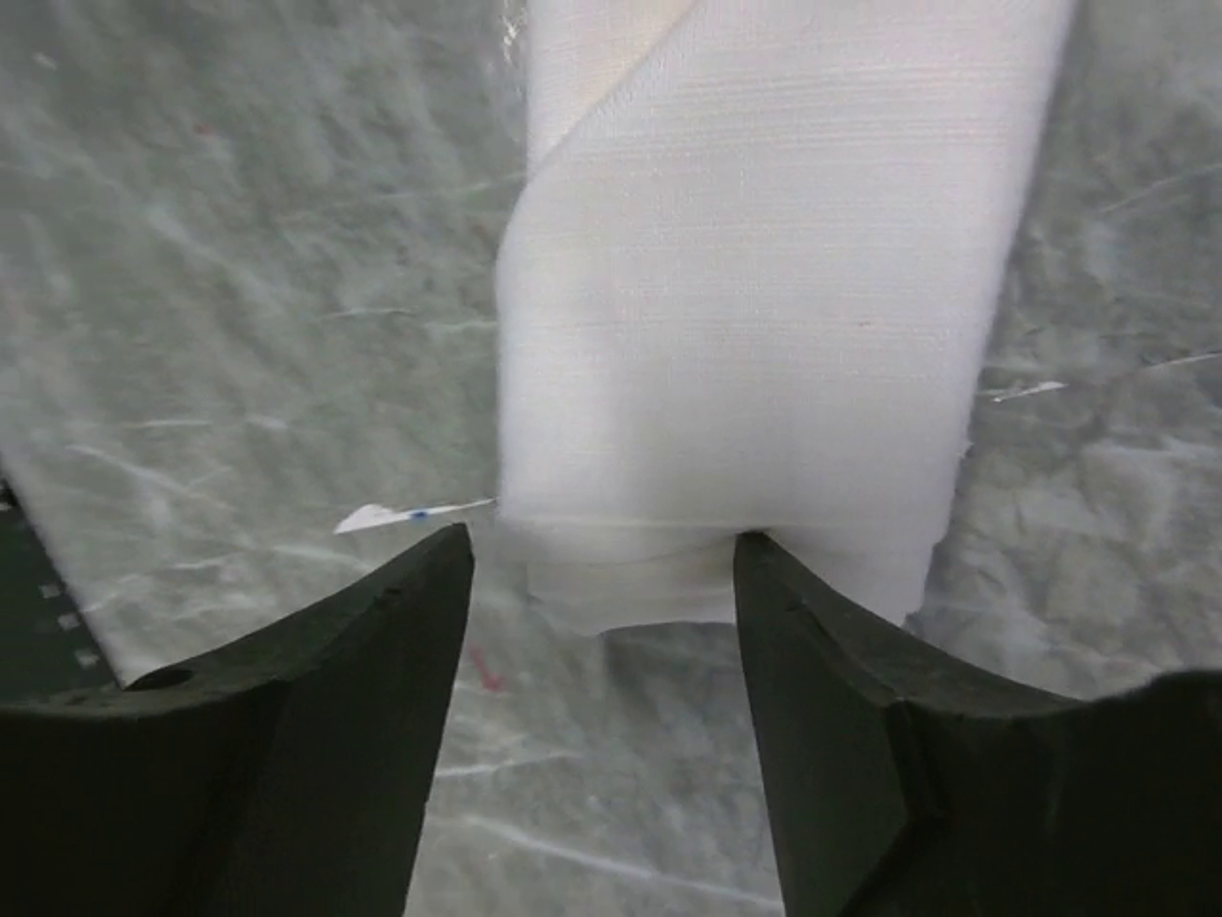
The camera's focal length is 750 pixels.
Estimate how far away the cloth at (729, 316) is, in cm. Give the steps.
True size ≈ 8.6 cm
Edges: (501, 316), (991, 316)
Size in the image = 991 - 501 = 490 px
Depth = focal length * true size / size in the image = 750 * 8.6 / 490 = 13.2 cm
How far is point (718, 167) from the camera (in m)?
0.119
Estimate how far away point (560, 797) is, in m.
0.212
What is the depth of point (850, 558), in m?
0.141
